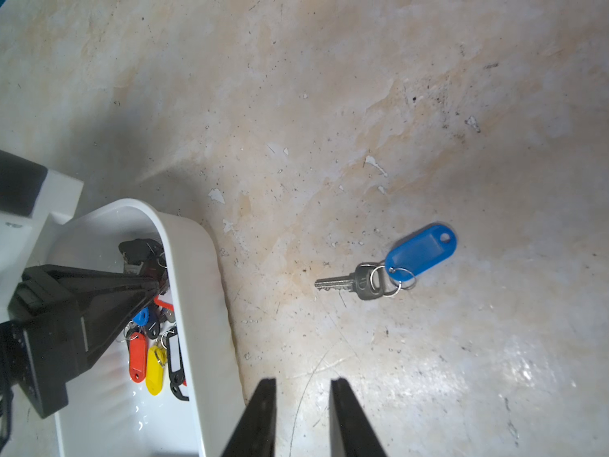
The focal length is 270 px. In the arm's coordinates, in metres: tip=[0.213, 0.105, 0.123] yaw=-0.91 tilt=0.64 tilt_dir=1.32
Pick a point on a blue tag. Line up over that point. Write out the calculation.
Blue tag: at (430, 246)
Spot straight below the gripper: (358, 317)
Offset right in the image ≈ 0.048 m
Offset up in the image ≈ 0.049 m
Image right, in the arm's axes = (cos(yaw), sin(yaw)) = (cos(-0.91), sin(-0.91)) = (0.614, -0.790)
Image up, in the arm's axes = (-sin(yaw), cos(yaw)) = (0.790, 0.614)
Move = offset right * image right + offset up * image up = 0.048 * (0.614, -0.790) + 0.049 * (0.790, 0.614) = (0.068, -0.008) m
New position = tip + move = (0.213, 0.105) + (0.068, -0.008) = (0.281, 0.097) m
Distance to move = sqrt(0.068^2 + (-0.008)^2) = 0.068 m
Lined up before the move (within 0.02 m)? 0.068 >= 0.02, so no
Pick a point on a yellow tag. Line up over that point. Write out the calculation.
Yellow tag: at (156, 355)
Spot straight below the gripper: (358, 317)
Offset right in the image ≈ -0.191 m
Offset up in the image ≈ -0.052 m
Image right, in the arm's axes = (cos(yaw), sin(yaw)) = (cos(-0.91), sin(-0.91)) = (0.614, -0.790)
Image up, in the arm's axes = (-sin(yaw), cos(yaw)) = (0.790, 0.614)
Move = offset right * image right + offset up * image up = -0.191 * (0.614, -0.790) + (-0.052) * (0.790, 0.614) = (-0.158, 0.119) m
New position = tip + move = (0.213, 0.105) + (-0.158, 0.119) = (0.055, 0.224) m
Distance to move = sqrt((-0.158)^2 + 0.119^2) = 0.198 m
Lined up before the move (within 0.02 m)? 0.198 >= 0.02, so no
